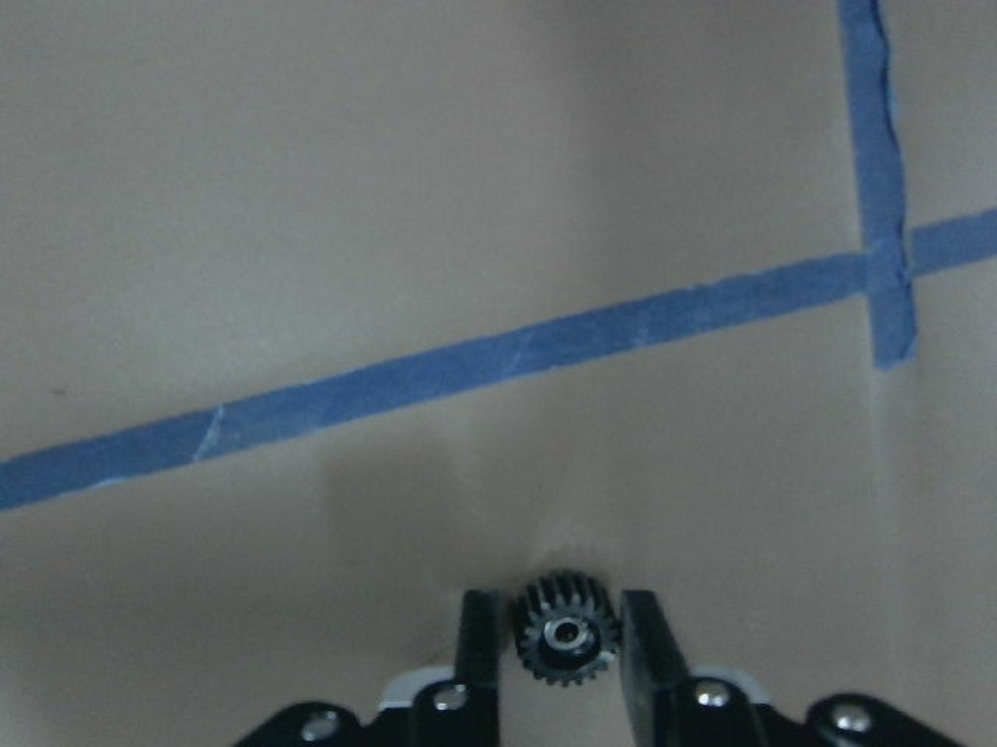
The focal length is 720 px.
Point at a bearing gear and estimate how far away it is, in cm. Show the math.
Pixel: (566, 623)
Endpoints: (560, 571), (572, 681)
Span in the image = √((572 - 560)² + (681 - 571)²) = 111 px
True span ≈ 2.3 cm
Depth = focal length × true span / span in the image = 720 × 2.3 / 111 = 14.9 cm
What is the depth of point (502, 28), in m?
0.130
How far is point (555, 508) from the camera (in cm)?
15.3
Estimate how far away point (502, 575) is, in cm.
15.6
